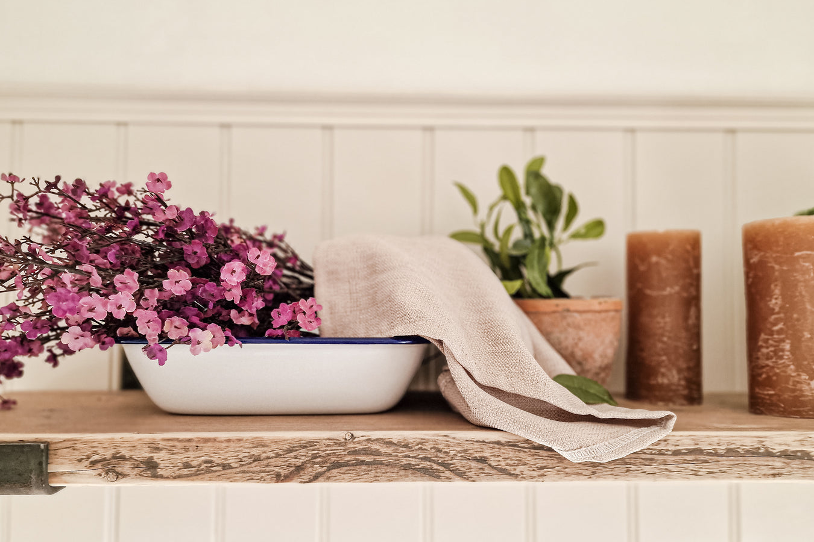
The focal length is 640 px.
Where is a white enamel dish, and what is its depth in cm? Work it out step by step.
Location: (281, 375)
Edge pixels: (138, 378), (417, 367)
Apparent size = √((417 − 138)² + (378 − 367)²) = 279 px
Physical size ≈ 21.4 cm
Depth = focal length × physical size ÷ apparent size = 640 × 21.4 ÷ 279 = 49.1 cm
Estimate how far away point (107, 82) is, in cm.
65.6
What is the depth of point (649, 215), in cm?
68.3
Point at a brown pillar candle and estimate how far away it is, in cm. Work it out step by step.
Location: (664, 317)
Edge pixels: (664, 232), (664, 403)
Apparent size = 403 − 232 = 171 px
Physical size ≈ 15.4 cm
Depth = focal length × physical size ÷ apparent size = 640 × 15.4 ÷ 171 = 57.6 cm
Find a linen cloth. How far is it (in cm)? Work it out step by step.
Location: (471, 340)
Edge pixels: (324, 242), (639, 448)
Apparent size = √((639 − 324)² + (448 − 242)²) = 376 px
Physical size ≈ 28.8 cm
Depth = focal length × physical size ÷ apparent size = 640 × 28.8 ÷ 376 = 49.0 cm
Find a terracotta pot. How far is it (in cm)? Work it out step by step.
Location: (579, 330)
Edge pixels: (515, 299), (614, 353)
Apparent size = √((614 − 515)² + (353 − 299)²) = 113 px
Physical size ≈ 9.9 cm
Depth = focal length × physical size ÷ apparent size = 640 × 9.9 ÷ 113 = 56.1 cm
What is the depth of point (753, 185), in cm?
68.2
